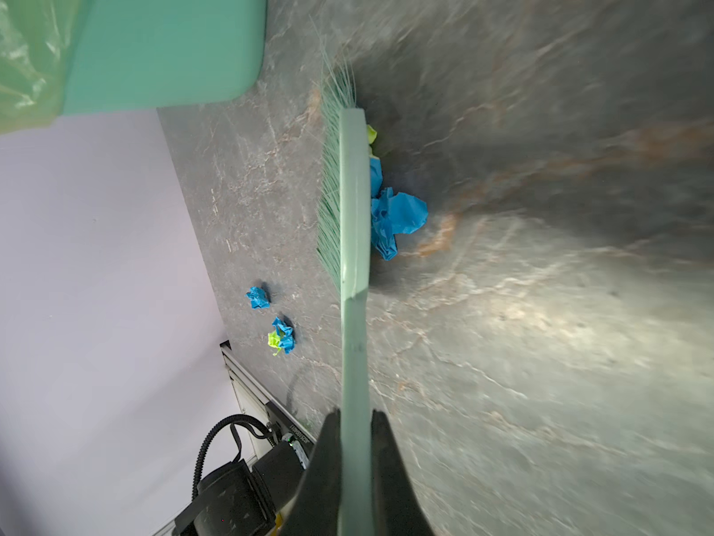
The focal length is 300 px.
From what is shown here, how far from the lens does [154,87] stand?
17.9cm

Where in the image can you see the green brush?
(354,185)

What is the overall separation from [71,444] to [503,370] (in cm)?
71.6

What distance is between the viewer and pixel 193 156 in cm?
40.1

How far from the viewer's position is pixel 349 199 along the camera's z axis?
10.5cm

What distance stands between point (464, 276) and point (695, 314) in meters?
0.075

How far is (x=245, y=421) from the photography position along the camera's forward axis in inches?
18.76

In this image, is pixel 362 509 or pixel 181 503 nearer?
pixel 362 509

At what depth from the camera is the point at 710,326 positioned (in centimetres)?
9.1

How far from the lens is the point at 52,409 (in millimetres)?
497

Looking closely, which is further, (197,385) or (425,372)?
(197,385)

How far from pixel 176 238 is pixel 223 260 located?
20.0cm

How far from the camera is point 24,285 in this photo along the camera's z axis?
0.452 metres

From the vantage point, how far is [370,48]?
14.5cm

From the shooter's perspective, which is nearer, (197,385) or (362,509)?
(362,509)

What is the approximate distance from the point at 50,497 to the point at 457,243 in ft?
2.539

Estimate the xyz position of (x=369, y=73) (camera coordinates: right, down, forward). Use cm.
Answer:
(0.6, -9.3, 15.0)

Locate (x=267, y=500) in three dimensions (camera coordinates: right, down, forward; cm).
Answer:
(-10.4, 25.1, 35.4)
